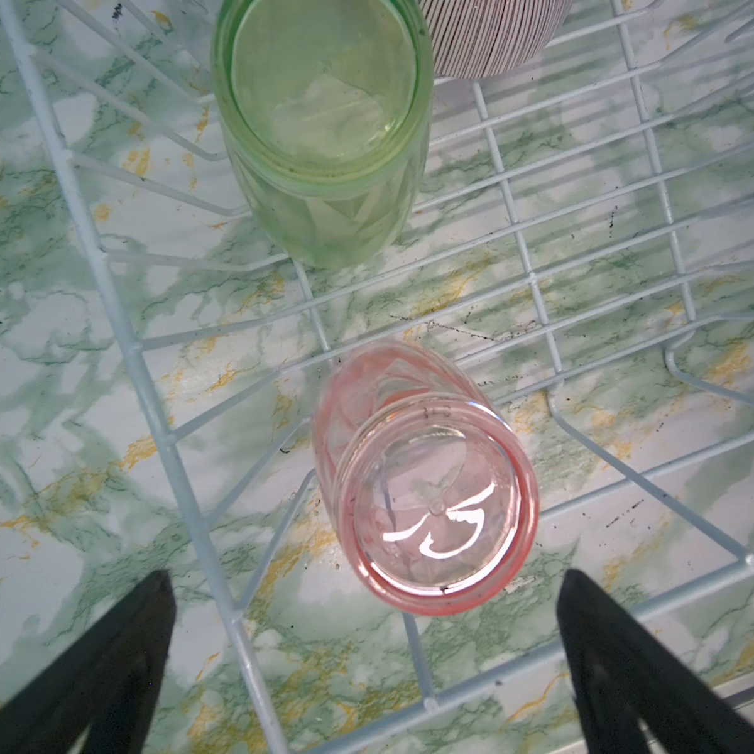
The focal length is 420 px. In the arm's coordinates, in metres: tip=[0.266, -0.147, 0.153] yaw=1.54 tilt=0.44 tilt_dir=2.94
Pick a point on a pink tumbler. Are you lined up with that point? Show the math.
Pink tumbler: at (423, 467)
Spot straight below the gripper: (351, 533)
Gap right in the picture ≈ 0.021 m
Gap up in the picture ≈ 0.017 m
Picture right, in the arm's axes = (cos(yaw), sin(yaw)) = (cos(1.54), sin(1.54)) = (0.031, 1.000)
Picture up, in the arm's axes = (-sin(yaw), cos(yaw)) = (-1.000, 0.031)
Move = gap right · picture right + gap up · picture up = 0.021 · (0.031, 1.000) + 0.017 · (-1.000, 0.031) = (-0.016, 0.022) m
New position = tip + move = (0.266, -0.147) + (-0.016, 0.022) = (0.250, -0.125) m
Length of the move = √((-0.016)² + 0.022²) = 0.027 m
Lined up (within 0.02 m)? 0.027 ≥ 0.02, so no
